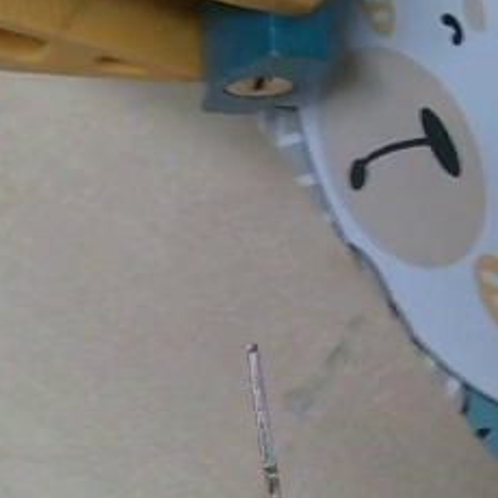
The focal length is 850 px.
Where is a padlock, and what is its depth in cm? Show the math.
Location: (254, 57)
Edges: (204, 58), (328, 58)
Apparent span = 328 - 204 = 124 px
Real span ≈ 1.5 cm
Depth = focal length × real span / apparent span = 850 × 1.5 / 124 = 10.3 cm
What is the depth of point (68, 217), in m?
0.206
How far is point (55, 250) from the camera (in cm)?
20.2
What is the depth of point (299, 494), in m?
0.166
